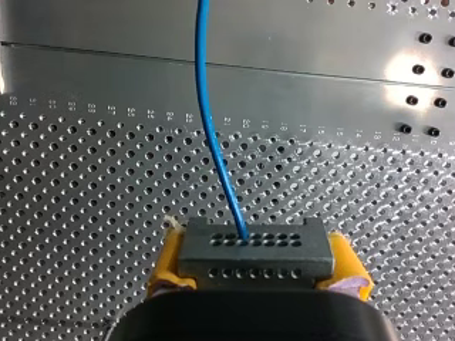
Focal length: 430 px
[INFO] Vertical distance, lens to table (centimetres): 44.4
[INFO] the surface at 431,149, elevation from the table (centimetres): 0.0
